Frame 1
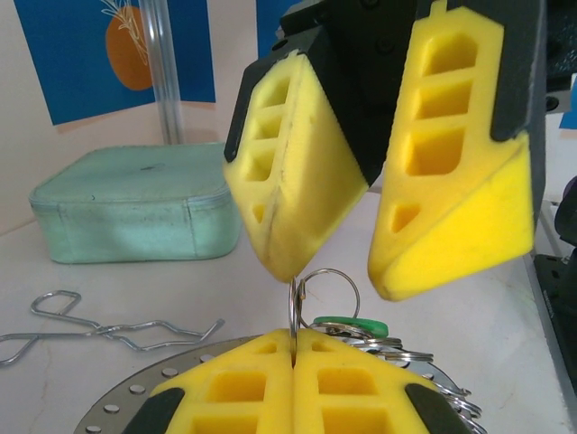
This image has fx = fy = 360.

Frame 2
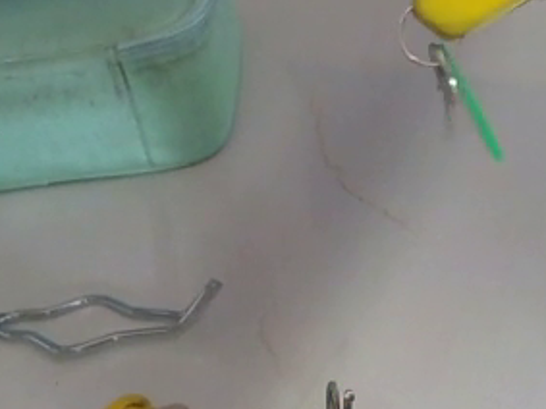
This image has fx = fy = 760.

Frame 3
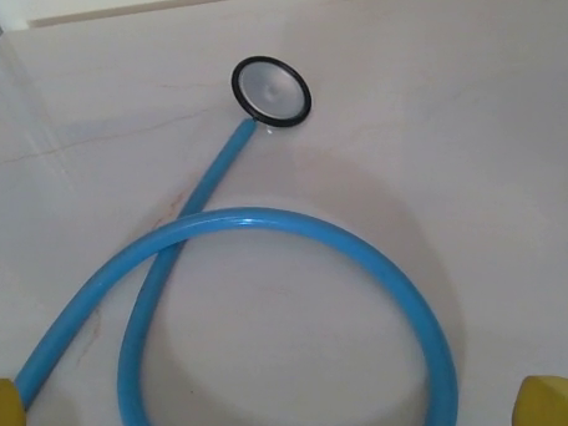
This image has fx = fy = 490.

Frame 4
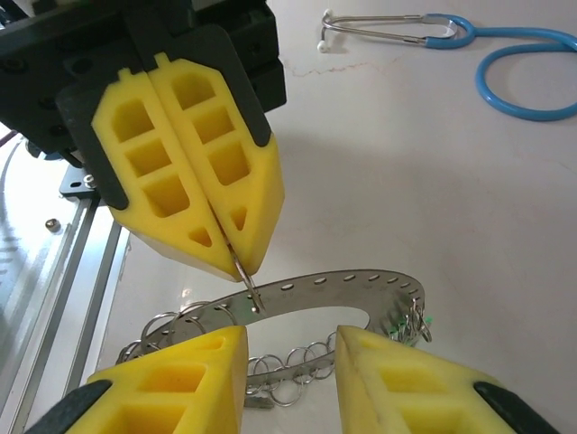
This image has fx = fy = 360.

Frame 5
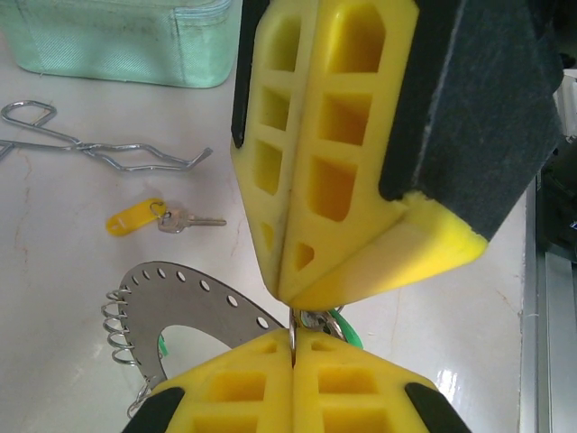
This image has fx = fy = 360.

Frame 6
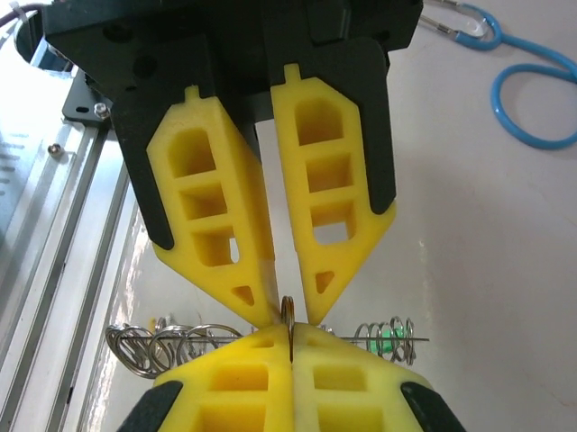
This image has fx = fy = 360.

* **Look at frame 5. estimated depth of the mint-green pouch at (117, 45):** 379 mm.
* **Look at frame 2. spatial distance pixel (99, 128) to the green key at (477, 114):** 235 mm.
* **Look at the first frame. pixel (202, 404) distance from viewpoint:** 60 mm.
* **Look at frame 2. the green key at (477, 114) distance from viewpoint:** 479 mm.
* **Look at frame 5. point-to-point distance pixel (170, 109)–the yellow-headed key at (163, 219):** 159 mm.
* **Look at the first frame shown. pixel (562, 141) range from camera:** 573 mm.
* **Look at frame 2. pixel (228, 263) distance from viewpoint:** 406 mm.
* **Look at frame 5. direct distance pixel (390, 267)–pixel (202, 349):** 196 mm.
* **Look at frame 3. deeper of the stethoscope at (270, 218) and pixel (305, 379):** The stethoscope at (270, 218).
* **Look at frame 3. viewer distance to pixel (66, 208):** 243 mm.
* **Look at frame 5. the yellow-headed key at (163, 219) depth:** 287 mm.
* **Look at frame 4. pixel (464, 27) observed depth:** 417 mm.
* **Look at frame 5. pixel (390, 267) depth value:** 61 mm.
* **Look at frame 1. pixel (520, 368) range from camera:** 307 mm.
